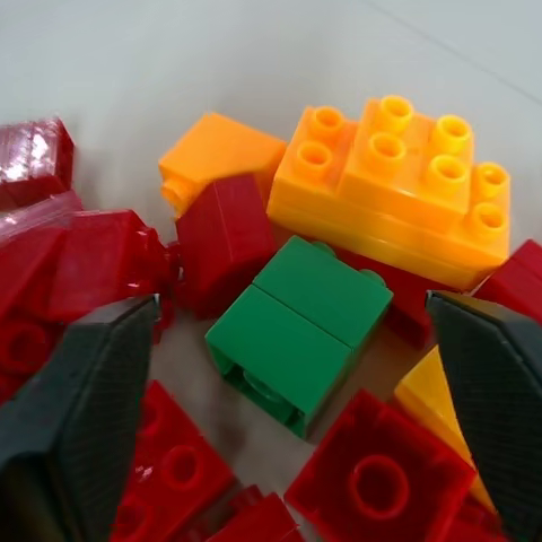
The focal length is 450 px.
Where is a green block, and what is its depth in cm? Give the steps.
Position in the image: (346, 302)
Endpoints: (276, 254), (378, 321)
Size in the image = √((378 - 276)² + (321 - 254)²) = 122 px
Physical size ≈ 3.0 cm
Depth = focal length · physical size / size in the image = 450 · 3.0 / 122 = 11.1 cm
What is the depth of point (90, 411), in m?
0.062
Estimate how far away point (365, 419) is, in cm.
9.9
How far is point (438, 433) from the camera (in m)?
0.096
